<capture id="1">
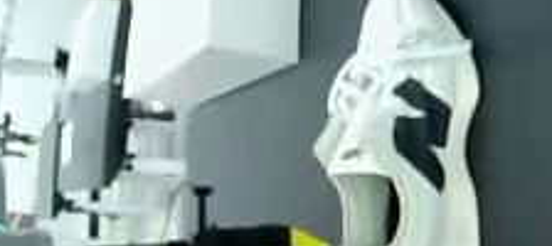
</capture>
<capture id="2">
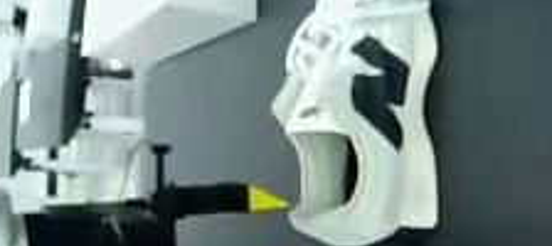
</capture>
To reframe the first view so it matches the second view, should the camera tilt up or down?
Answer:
down
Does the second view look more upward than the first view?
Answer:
no
